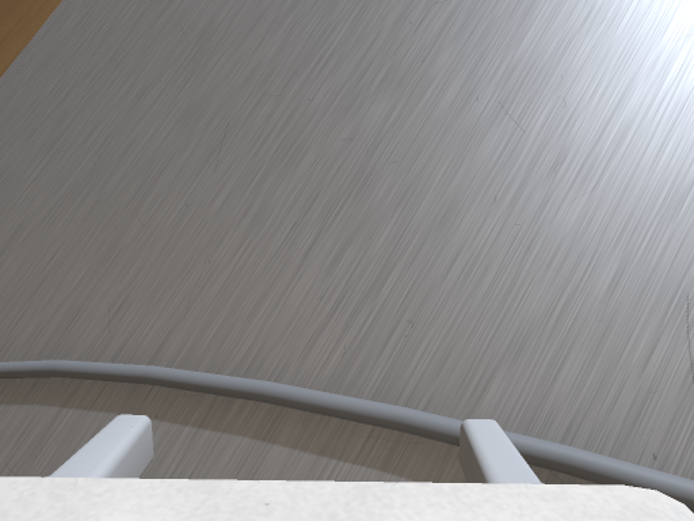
How far off is the surface at x=434, y=282 from the surface at x=358, y=37 (cm)? Roughly is fine. Number only.
=> 11
am i right that the surface at x=67, y=331 is further from camera than the surface at x=292, y=414
=> yes
Distance between the surface at x=250, y=437 and the surface at x=222, y=452 please
[cm] Roughly is fine. Number only.
=> 1
